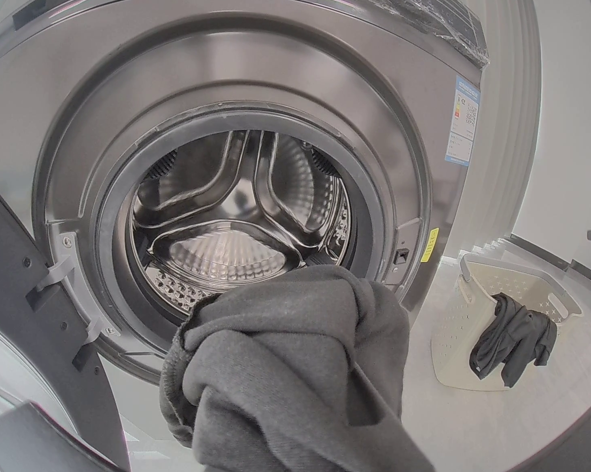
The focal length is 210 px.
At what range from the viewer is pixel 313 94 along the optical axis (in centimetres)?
15.6

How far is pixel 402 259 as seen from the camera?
26.8 cm

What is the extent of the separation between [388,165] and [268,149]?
0.976 feet

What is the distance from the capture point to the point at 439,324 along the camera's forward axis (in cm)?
59.1

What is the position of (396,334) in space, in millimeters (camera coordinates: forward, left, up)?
(89, -48, -48)

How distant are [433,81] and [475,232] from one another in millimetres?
1505

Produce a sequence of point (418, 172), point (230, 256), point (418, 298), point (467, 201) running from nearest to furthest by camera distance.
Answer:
point (418, 172)
point (418, 298)
point (230, 256)
point (467, 201)

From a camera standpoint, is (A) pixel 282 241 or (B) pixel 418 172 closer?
(B) pixel 418 172

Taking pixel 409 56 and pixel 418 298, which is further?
pixel 418 298

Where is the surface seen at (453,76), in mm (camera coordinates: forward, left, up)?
(166, -179, 188)

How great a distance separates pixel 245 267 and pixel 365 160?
39.3cm

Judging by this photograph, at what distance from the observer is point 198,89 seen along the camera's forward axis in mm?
132

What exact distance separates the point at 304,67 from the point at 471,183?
4.297 ft

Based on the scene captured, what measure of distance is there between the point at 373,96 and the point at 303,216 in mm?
385

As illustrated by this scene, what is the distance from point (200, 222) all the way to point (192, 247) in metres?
0.065

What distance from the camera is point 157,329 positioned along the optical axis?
0.223 m

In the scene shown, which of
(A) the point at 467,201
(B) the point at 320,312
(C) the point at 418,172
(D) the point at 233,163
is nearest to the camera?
(B) the point at 320,312

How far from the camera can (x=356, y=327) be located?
2.96 inches

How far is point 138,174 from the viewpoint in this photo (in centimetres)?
14.2

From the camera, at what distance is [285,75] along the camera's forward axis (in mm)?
143

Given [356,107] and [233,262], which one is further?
[233,262]

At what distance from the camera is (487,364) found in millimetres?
298

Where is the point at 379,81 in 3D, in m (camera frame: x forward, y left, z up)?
(0.156, -0.075, 0.142)
